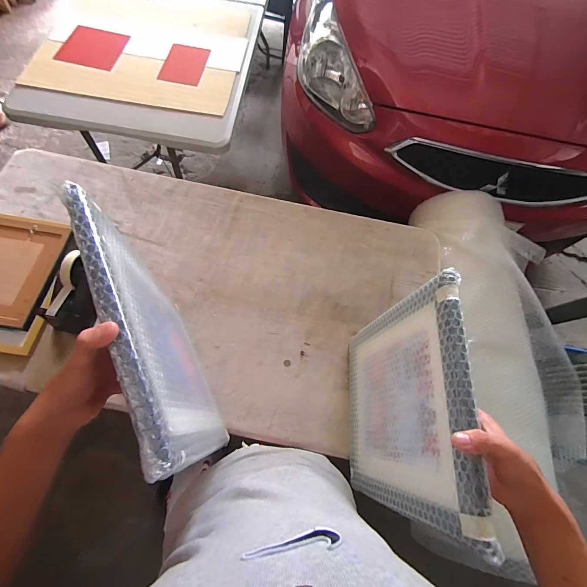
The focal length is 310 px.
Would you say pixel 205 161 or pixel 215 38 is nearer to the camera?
pixel 215 38

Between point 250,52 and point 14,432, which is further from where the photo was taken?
point 250,52

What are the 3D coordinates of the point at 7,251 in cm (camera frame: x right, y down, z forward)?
(-68.7, -10.2, 73.3)

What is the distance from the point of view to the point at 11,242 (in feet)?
2.43

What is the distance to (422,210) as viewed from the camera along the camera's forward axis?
3.728ft

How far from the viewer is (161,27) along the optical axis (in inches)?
45.36

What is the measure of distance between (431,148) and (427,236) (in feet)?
1.38

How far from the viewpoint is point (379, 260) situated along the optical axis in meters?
0.83

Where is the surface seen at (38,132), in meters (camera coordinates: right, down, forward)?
(-1.545, -0.972, 1.844)

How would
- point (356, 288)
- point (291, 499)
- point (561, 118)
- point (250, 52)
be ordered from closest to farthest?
point (291, 499)
point (356, 288)
point (250, 52)
point (561, 118)

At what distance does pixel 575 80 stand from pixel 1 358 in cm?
229.5

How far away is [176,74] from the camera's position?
3.524 feet

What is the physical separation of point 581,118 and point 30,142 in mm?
2856

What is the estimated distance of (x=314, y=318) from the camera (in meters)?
0.75

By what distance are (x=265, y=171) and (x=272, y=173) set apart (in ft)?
0.17

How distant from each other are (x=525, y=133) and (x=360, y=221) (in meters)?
1.26

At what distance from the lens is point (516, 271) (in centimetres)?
95.3

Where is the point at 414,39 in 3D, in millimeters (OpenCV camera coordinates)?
(398, -834, 1026)

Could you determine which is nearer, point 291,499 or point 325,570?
point 325,570

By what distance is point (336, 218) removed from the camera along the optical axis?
88.2cm

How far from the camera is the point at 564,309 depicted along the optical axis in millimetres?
1000

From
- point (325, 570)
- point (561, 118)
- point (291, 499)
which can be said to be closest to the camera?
point (325, 570)

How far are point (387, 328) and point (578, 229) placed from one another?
4.809ft
